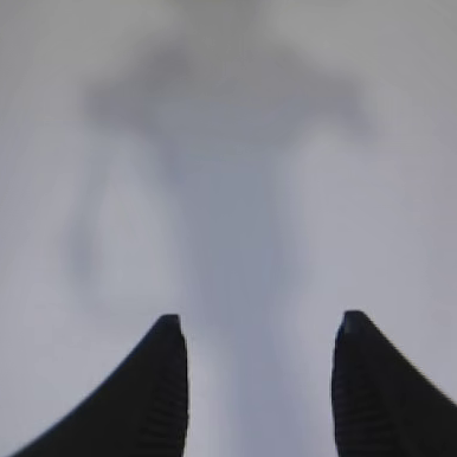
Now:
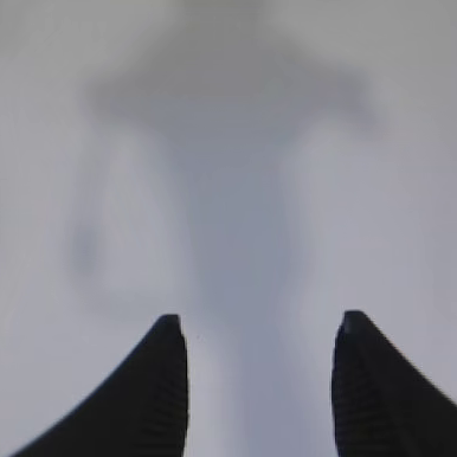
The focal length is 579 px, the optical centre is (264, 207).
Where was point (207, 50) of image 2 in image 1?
[204, 54]
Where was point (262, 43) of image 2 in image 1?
[258, 47]
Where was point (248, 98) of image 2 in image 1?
[244, 102]
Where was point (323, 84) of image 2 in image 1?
[319, 88]
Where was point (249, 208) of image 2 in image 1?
[245, 212]
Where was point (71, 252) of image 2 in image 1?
[67, 256]
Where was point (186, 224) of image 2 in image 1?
[182, 227]
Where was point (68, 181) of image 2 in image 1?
[64, 185]
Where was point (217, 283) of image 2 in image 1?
[213, 286]
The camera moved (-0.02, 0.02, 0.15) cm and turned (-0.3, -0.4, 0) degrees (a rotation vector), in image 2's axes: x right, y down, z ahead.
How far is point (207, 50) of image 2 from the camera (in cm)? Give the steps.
Match in image 1: (204, 54)
Lens distortion: small
Without the rotation = (204, 54) rotated by (0.3, 0.4, 0) degrees = (208, 51)
Shift in x = 208 - 207 = 1 px, too small to triangulate
Depth ≈ 37.3 cm
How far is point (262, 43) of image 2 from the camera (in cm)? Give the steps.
Match in image 1: (258, 47)
Lens distortion: small
Without the rotation = (258, 47) rotated by (0.3, 0.4, 0) degrees = (262, 44)
Shift in y = 44 - 43 = 1 px, too small to triangulate
Depth ≈ 37.7 cm
